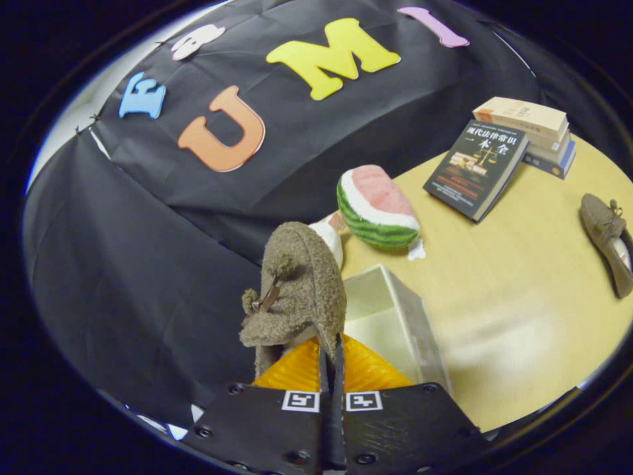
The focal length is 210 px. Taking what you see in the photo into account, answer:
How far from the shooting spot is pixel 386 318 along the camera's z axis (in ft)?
1.164

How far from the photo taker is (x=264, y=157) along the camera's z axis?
68.7cm

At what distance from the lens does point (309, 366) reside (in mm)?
95

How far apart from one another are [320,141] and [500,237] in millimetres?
606

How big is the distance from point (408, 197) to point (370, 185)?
0.177 m

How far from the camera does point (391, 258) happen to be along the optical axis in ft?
1.510

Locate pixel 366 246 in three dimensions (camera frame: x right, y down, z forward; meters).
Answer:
(0.130, 0.026, 0.541)

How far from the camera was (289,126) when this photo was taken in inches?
23.96

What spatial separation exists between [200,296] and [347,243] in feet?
2.210

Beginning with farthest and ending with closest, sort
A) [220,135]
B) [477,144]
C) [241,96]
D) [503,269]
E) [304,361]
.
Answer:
[220,135] > [241,96] > [477,144] > [503,269] > [304,361]

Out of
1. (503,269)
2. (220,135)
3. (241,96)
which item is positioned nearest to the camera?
(503,269)

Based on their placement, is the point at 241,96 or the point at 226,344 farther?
the point at 226,344

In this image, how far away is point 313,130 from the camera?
2.012 ft

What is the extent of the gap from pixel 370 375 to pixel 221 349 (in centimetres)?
95.0

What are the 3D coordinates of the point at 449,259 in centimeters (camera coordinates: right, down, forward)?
(25.7, 4.9, 35.4)

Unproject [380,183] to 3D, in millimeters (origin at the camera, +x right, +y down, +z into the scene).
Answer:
(139, -138, 445)

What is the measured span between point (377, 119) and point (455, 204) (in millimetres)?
416

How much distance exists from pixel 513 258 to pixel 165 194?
1184 mm

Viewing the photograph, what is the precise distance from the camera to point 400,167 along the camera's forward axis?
0.672 m

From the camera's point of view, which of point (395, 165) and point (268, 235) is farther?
point (268, 235)

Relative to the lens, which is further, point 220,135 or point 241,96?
point 220,135

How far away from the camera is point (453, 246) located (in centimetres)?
36.4

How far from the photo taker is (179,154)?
670mm
